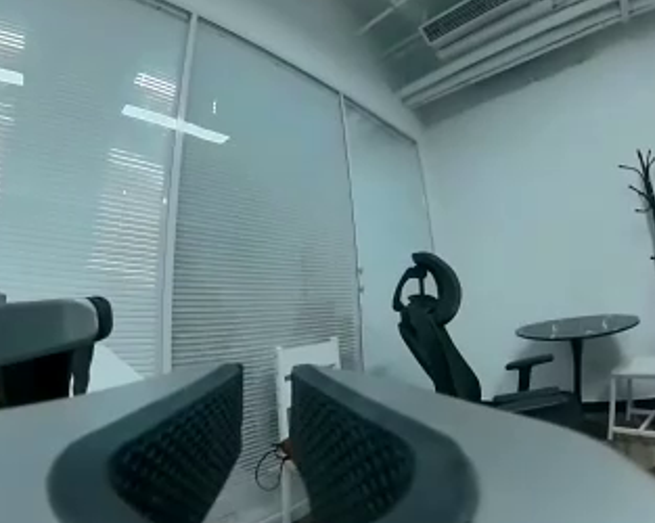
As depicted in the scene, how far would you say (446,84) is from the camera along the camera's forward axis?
8.169ft

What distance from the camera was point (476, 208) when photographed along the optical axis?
2623mm

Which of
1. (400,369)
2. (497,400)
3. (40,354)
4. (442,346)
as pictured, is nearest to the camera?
(40,354)

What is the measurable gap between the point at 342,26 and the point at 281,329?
237.1cm

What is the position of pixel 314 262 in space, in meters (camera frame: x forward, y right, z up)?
(1.591, -0.061, -0.006)

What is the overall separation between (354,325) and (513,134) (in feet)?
6.975

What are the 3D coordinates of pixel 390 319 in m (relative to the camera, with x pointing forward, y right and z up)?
(2.049, 0.401, -0.369)

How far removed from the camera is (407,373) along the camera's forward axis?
214.3 centimetres

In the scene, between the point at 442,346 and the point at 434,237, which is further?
the point at 434,237

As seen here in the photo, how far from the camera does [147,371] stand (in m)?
0.947

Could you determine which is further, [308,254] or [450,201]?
[450,201]

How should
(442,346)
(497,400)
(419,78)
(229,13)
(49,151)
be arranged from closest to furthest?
(442,346) < (49,151) < (497,400) < (229,13) < (419,78)

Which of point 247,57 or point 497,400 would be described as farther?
point 247,57

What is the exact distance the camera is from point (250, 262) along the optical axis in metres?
1.298

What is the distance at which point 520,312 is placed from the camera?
2354 mm

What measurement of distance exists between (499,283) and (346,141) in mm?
1656

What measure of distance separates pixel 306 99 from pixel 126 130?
3.657ft

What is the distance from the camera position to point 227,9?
1.303 metres

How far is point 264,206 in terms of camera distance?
4.550 feet

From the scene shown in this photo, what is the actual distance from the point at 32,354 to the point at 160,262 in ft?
3.281

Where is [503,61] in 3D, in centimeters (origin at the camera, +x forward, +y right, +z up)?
(216.7, 151.9, 156.0)

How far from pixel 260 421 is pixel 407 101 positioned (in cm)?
281.5

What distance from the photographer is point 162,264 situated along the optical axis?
3.324 ft
